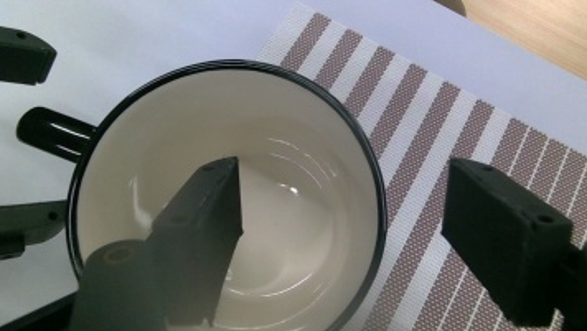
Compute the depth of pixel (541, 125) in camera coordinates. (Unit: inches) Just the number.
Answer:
8.2
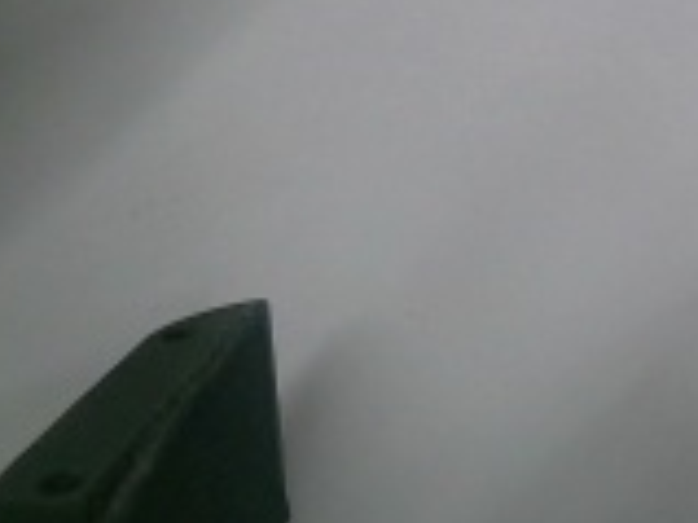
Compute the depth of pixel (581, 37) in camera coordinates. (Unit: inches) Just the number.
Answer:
5.5
